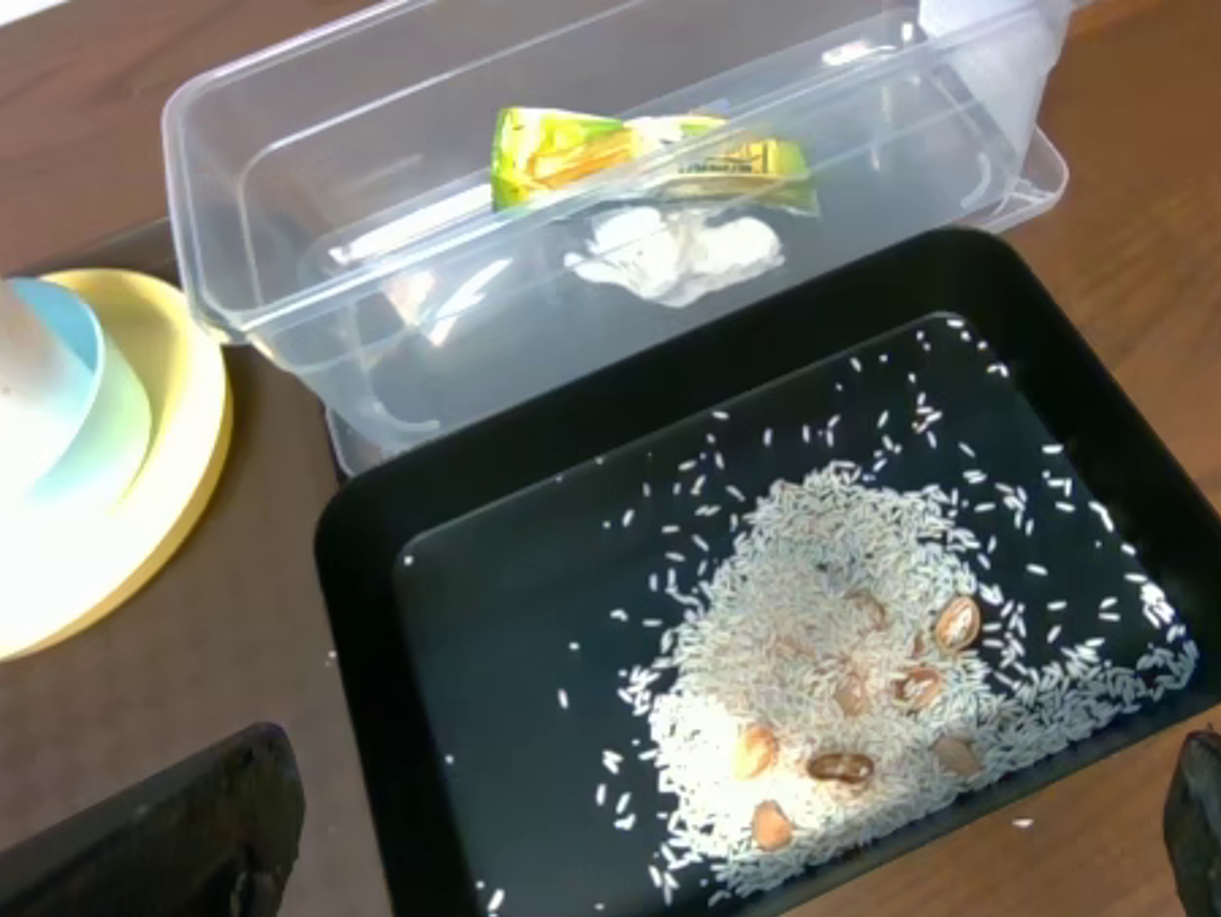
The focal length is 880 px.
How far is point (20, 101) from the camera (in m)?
0.494
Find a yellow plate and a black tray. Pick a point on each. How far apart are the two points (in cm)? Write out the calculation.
Yellow plate: pixel (142, 530), depth ≈ 34.2 cm
Black tray: pixel (478, 568), depth ≈ 32.8 cm
Gap in the image plane ≈ 13.7 cm
Depth gap = 34.2 − 32.8 = 1.4 cm
Total distance = √(gap in the image plane² + depth gap²) = √(13.7² + 1.4²) = 13.8 cm
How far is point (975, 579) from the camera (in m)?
0.301
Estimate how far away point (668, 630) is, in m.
0.307
